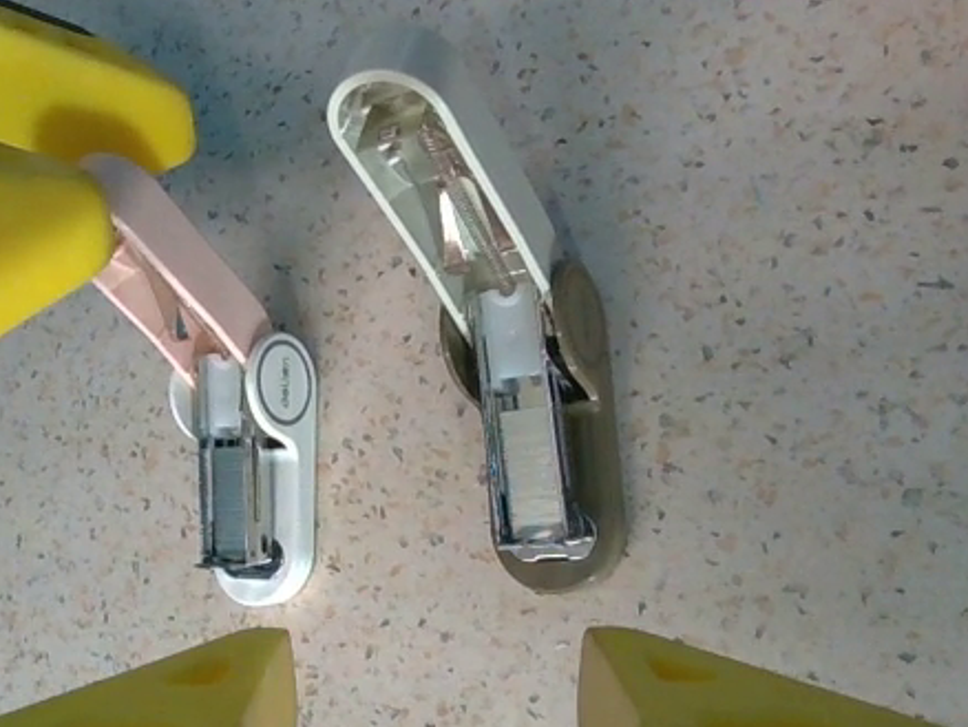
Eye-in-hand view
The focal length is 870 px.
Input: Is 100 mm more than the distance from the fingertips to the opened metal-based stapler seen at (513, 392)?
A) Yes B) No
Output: A)
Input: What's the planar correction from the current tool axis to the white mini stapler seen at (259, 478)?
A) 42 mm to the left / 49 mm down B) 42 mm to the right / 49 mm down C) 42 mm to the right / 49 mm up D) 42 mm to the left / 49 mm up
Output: A)
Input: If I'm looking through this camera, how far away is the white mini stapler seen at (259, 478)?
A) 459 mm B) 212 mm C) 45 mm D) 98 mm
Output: B)
